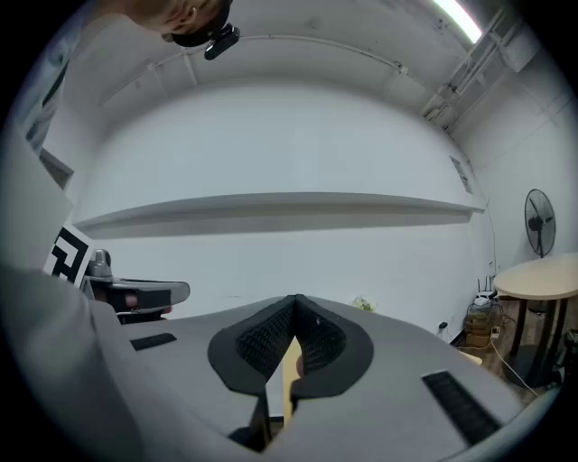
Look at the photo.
nearer to lens (the surface at (265,247) / the surface at (264,183)):
The surface at (264,183).
nearer to lens (the surface at (384,293) / the surface at (182,204)):
The surface at (182,204).
the surface at (265,144) distance from viewpoint:
0.648 m.
the surface at (252,115) observed depth:
0.691 m.
depth of the surface at (334,185):
0.635 m.
